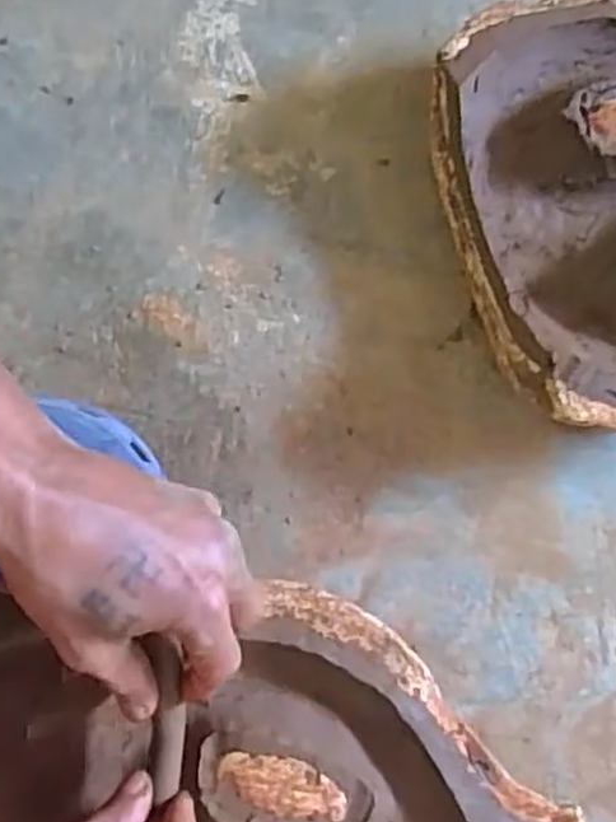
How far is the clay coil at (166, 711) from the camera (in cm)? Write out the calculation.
Edge pixels: (165, 637), (168, 803)
Physical size ≈ 7.8 cm
Size in pixels = √((168 - 165)² + (803 - 637)²) = 166 px
Focal length ≈ 820 px
Distance from the camera = focal length · physical size / size in pixels = 820 · 7.8 / 166 = 38.5 cm
